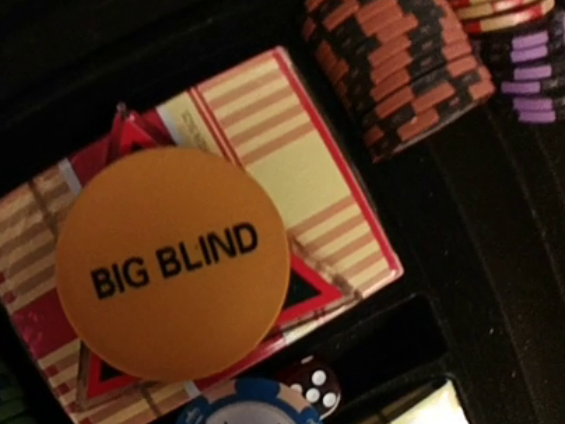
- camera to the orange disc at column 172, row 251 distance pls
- around 94 millimeters
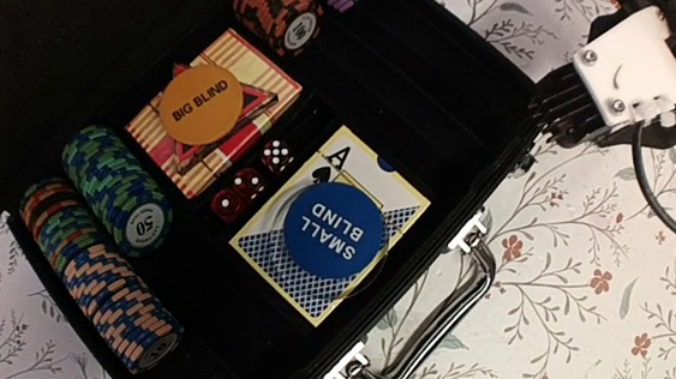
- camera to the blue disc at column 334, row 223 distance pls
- around 200 millimeters
